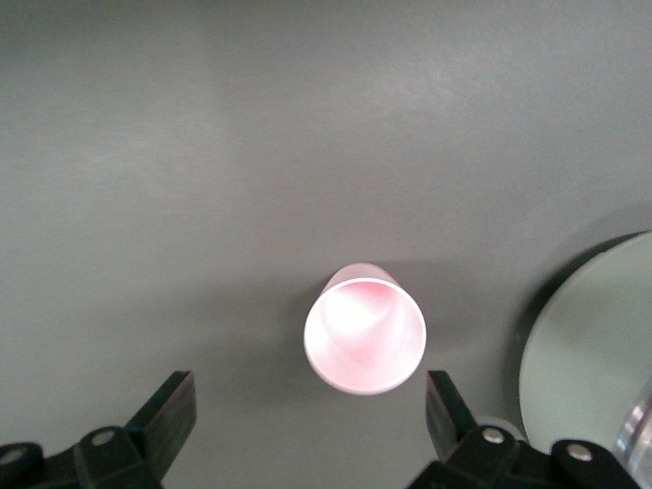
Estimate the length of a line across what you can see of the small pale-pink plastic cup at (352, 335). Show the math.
True size ≈ 7.6 cm
Endpoints: (304, 335), (426, 335)
Size in pixels = 426 − 304 = 122 px
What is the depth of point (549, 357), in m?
0.276
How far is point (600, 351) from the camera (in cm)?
23.4
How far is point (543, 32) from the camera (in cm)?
28.3
